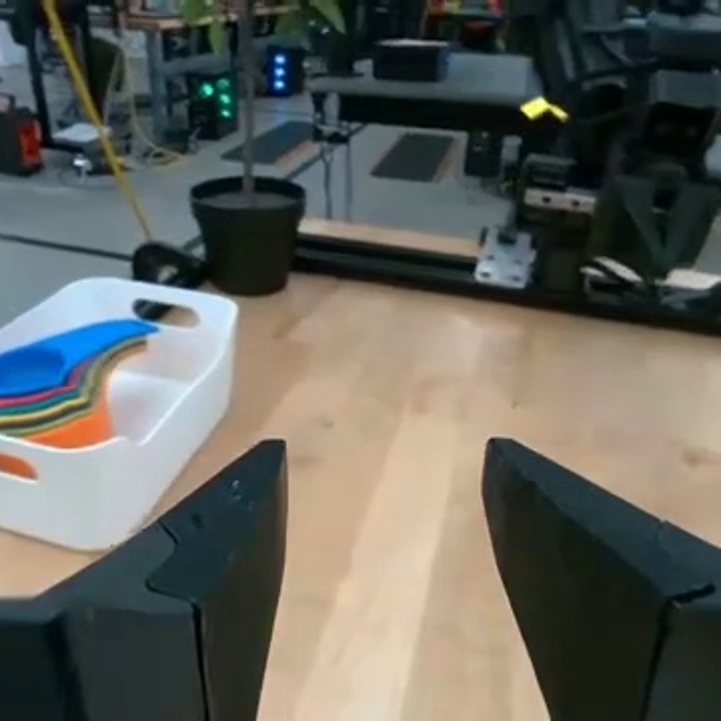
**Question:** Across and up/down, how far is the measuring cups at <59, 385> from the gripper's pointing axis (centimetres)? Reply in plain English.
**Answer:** The alignment correction needed for the measuring cups at <59, 385> in the end effector's frame is 16.8 cm left and 8.6 cm down.

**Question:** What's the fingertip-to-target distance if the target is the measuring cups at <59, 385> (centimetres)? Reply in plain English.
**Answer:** The gap from the gripper tips to the measuring cups at <59, 385> is around 32.1 cm.

